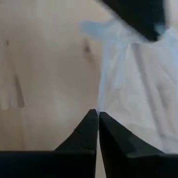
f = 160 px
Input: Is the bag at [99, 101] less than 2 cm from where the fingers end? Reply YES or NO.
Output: NO
